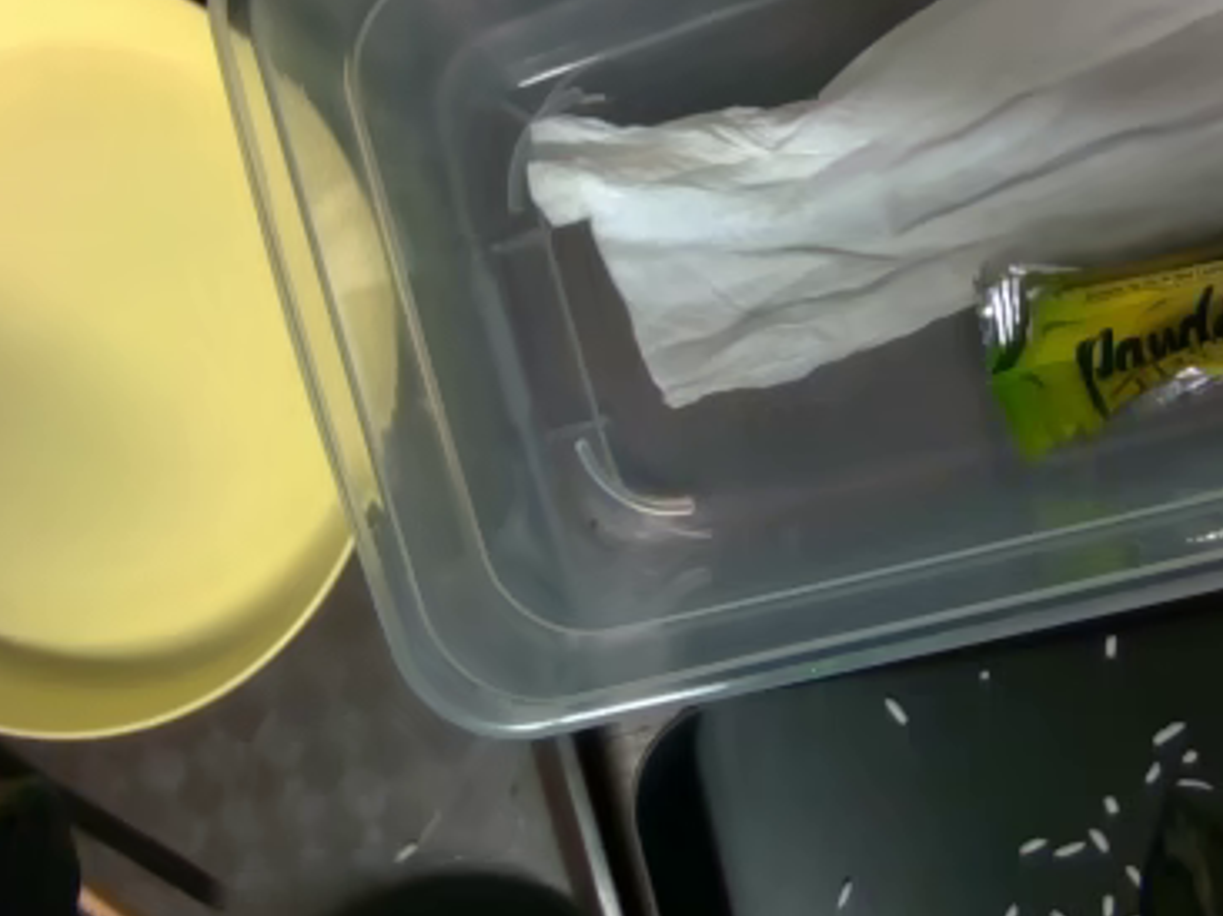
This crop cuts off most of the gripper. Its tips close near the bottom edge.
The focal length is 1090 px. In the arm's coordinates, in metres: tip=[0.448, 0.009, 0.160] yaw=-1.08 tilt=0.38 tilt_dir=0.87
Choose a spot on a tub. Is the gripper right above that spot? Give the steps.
Tub: pixel (673, 539)
Where the gripper would land: (664, 686)
Error right in the picture ≈ -0.006 m
Error up in the picture ≈ 0.010 m
Picture right, in the arm's axes = (cos(yaw), sin(yaw)) = (cos(-1.08), sin(-1.08)) = (0.471, -0.882)
Picture up, in the arm's axes = (-sin(yaw), cos(yaw)) = (0.882, 0.471)
Move = error right * picture right + error up * picture up = -0.006 * (0.471, -0.882) + 0.010 * (0.882, 0.471) = (0.006, 0.010) m
Target = tip + move = (0.448, 0.009) + (0.006, 0.010) = (0.454, 0.019) m
Length of the move = sqrt(0.006^2 + 0.010^2) = 0.012 m
Lined up (within 0.02 m)? 0.012 < 0.02, so yes
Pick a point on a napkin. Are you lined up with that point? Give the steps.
Napkin: pixel (1044, 118)
Where the gripper would land: (664, 686)
Error right in the picture ≈ 0.069 m
Error up in the picture ≈ 0.100 m
Picture right, in the arm's axes = (cos(yaw), sin(yaw)) = (cos(-1.08), sin(-1.08)) = (0.471, -0.882)
Picture up, in the arm's axes = (-sin(yaw), cos(yaw)) = (0.882, 0.471)
Move = error right * picture right + error up * picture up = 0.069 * (0.471, -0.882) + 0.100 * (0.882, 0.471) = (0.121, -0.014) m
Target = tip + move = (0.448, 0.009) + (0.121, -0.014) = (0.569, -0.005) m
Length of the move = sqrt(0.121^2 + (-0.014)^2) = 0.122 m
Lined up (within 0.02 m)? 0.122 >= 0.02, so no
